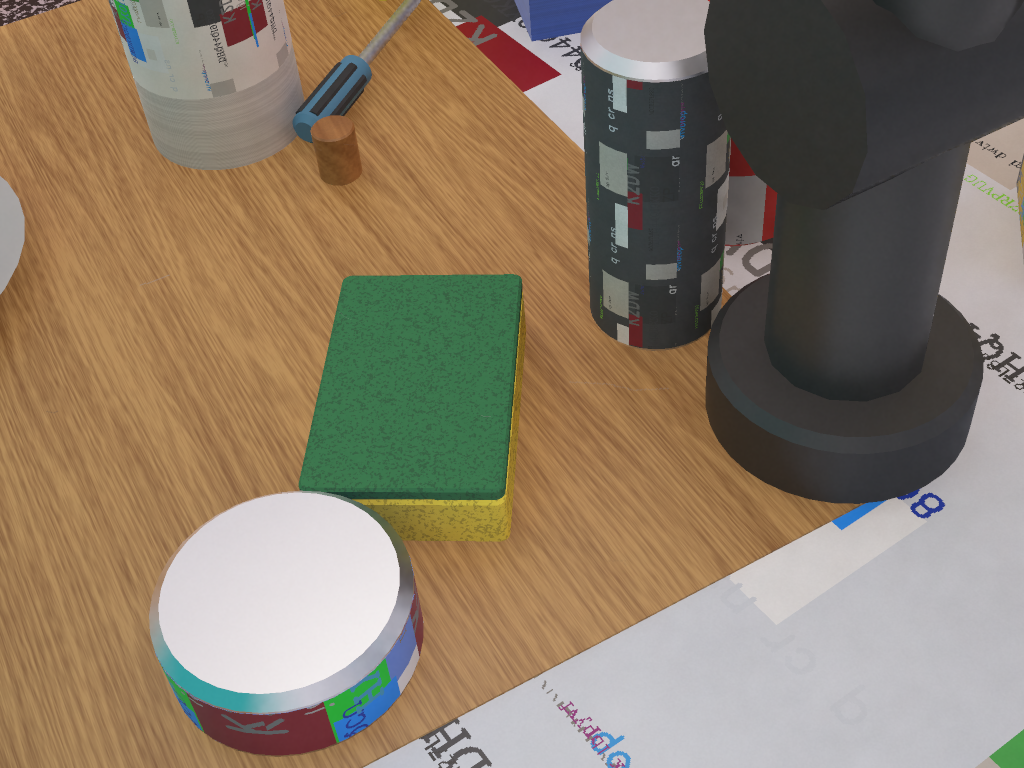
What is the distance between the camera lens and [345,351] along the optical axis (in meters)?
0.511

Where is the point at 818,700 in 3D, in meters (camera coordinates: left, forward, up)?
(-0.097, 0.433, -0.100)

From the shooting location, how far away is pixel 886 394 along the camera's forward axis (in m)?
0.471

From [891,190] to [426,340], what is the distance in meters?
0.185

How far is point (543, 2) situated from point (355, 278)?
227 millimetres

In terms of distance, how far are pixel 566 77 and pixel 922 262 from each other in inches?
11.57

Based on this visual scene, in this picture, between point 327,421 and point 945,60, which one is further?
point 327,421

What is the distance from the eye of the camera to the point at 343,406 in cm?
49.2

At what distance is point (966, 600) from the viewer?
0.454 metres

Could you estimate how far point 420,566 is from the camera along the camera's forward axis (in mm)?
478

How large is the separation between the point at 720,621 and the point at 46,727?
224mm

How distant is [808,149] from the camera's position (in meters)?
0.388

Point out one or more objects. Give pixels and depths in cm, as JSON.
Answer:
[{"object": "sponge", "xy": [423, 403], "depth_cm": 49.0}, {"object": "screwdriver", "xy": [347, 78], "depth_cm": 66.1}]

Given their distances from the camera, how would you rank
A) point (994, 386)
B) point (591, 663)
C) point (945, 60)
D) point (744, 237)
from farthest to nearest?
point (744, 237)
point (994, 386)
point (591, 663)
point (945, 60)

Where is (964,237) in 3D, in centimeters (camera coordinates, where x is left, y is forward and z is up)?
(-19.2, 57.8, 6.2)

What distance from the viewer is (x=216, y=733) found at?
426 mm

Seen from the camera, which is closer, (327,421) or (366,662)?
(366,662)

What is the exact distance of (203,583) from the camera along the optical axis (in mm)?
436
